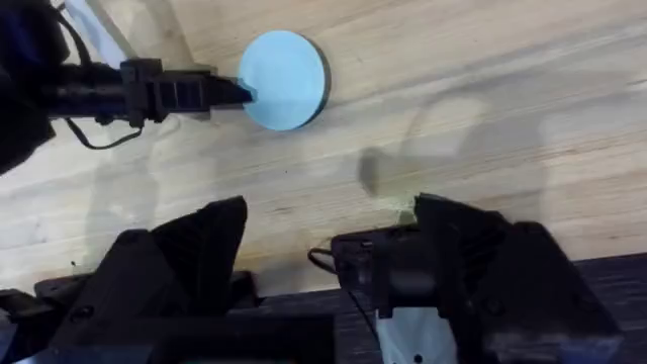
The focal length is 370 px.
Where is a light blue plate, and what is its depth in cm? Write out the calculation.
Position in the image: (281, 71)
Opposite edges: (282, 30), (282, 129)
Size in the image = 129 - 30 = 99 px
Physical size ≈ 11.4 cm
Distance = focal length * physical size / size in the image = 370 * 11.4 / 99 = 42.6 cm
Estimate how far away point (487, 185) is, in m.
0.408
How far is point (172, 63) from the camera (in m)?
0.478
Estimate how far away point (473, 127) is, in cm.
40.2
